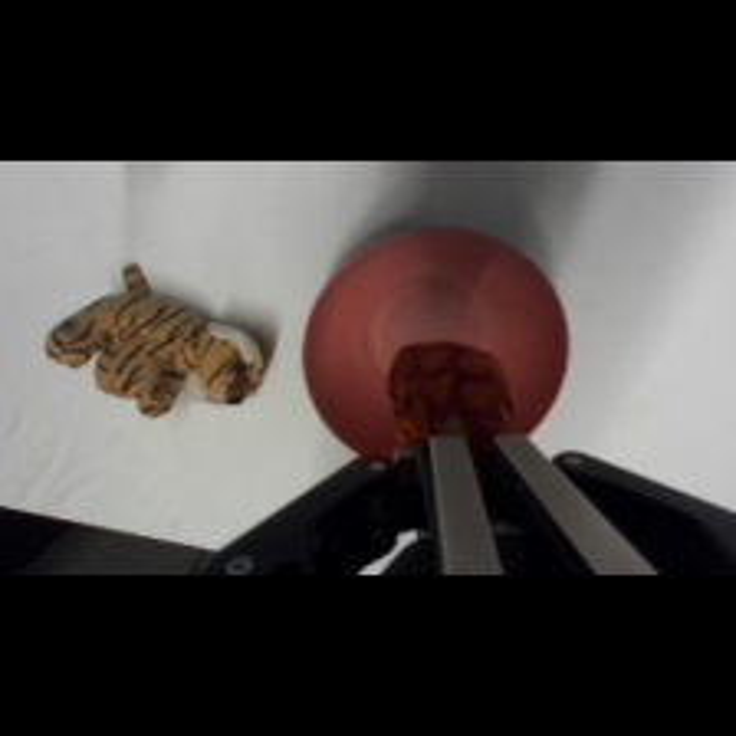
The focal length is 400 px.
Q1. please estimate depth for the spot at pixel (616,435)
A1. 13.1 inches

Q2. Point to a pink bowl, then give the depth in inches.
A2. (494,287), 10.9 inches

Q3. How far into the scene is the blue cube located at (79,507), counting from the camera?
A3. Not in frame

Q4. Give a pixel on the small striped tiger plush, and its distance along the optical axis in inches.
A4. (152,349), 10.5 inches

